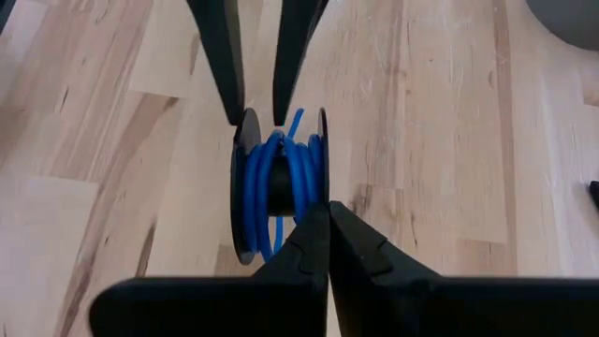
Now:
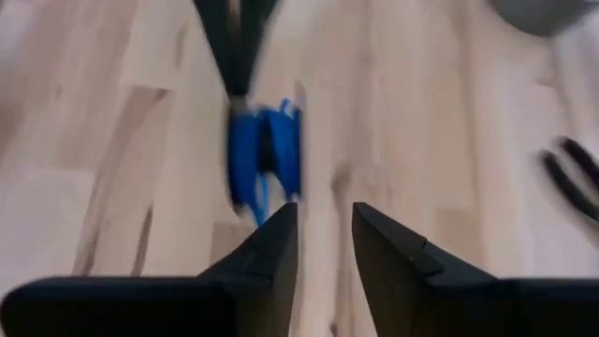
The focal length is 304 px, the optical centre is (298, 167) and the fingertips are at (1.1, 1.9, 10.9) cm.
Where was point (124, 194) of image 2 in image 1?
[126, 209]
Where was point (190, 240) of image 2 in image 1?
[193, 262]
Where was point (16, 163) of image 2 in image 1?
[17, 172]
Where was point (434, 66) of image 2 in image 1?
[468, 80]
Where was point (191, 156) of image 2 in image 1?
[199, 171]
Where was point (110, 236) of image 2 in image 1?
[109, 254]
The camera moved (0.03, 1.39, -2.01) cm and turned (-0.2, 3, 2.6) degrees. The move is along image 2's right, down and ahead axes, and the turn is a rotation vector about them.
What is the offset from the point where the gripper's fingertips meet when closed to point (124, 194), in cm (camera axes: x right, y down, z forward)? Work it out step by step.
Same point in image 1: (126, 209)
Lens distortion: small
With the camera's turn undone = (126, 209) rotated by (0.2, -3, -2.6) degrees = (107, 218)
Disparity in y = 218 - 194 = 24 px
Pixels from centre = 218 - 167 = 51 px
Depth = (focal length · move down - pixels from centre · move ahead) / disparity = (304 · 1.39 - 51 · (-2.01)) / 24 = (422.56 - (-102.51)) / 24 = 525.07 / 24 = 21.9 cm
Right of the camera ≈ -12.7 cm
Down from the camera ≈ 2.0 cm
Offset = (right, down, depth) - fingertips = (-12.7, 2.0, 21.9) - (1.1, 1.9, 10.9) = (-13.8, 0.1, 11.0) cm
Between the fingers? no
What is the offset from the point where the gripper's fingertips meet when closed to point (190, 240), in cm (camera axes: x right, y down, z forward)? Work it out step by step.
Same point in image 1: (193, 262)
Lens distortion: small
With the camera's turn undone = (193, 262) rotated by (0.2, -3, -2.6) degrees = (179, 268)
Disparity in y = 268 - 240 = 28 px
Pixels from centre = 268 - 167 = 101 px
Depth = (focal length · move down - pixels from centre · move ahead) / disparity = (304 · 1.39 - 101 · (-2.01)) / 28 = (422.56 - (-203.01)) / 28 = 625.57 / 28 = 22.3 cm
Right of the camera = (x - centre x) · depth / focal length = (190 - 298) · 22.3 / 304 = -7.9 cm
Down from the camera = (y - centre y) · depth / focal length = (240 - 167) · 22.3 / 304 = 5.4 cm
Offset = (right, down, depth) - fingertips = (-7.9, 5.4, 22.3) - (1.1, 1.9, 10.9) = (-9.0, 3.5, 11.4) cm
Between the fingers? no
